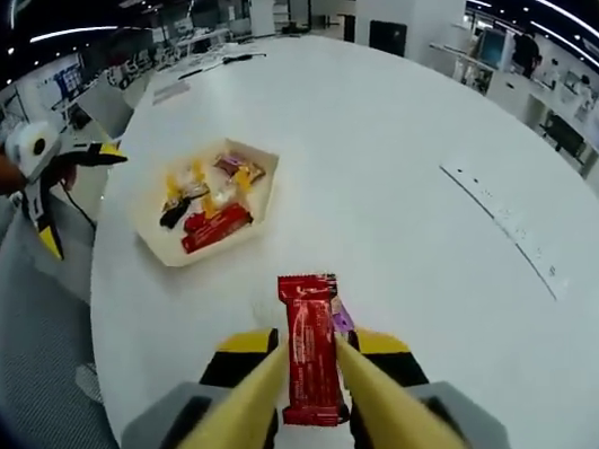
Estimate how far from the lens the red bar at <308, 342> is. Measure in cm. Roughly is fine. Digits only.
12

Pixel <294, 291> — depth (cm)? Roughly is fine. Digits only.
14

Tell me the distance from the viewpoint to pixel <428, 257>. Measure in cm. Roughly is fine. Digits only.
24

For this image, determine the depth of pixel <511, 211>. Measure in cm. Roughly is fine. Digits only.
27

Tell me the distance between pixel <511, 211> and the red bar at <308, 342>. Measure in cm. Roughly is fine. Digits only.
37

